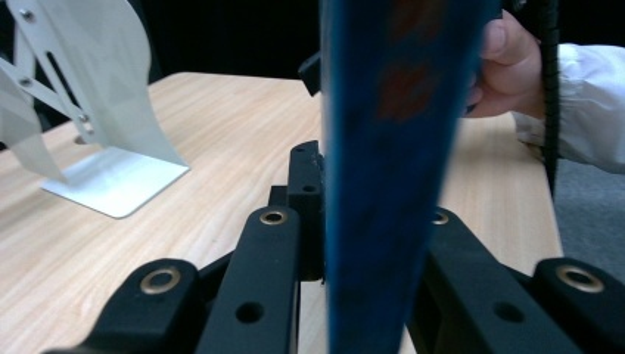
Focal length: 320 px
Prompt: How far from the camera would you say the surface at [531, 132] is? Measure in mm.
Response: Approx. 310 mm.

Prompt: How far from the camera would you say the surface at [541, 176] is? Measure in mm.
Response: Approx. 284 mm.

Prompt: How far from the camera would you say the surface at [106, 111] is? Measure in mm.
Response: Approx. 351 mm.

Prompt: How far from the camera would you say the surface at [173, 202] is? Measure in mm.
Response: Approx. 293 mm.

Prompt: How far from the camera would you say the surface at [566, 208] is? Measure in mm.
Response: Approx. 1090 mm.

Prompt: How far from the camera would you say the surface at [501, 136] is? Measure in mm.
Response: Approx. 345 mm.

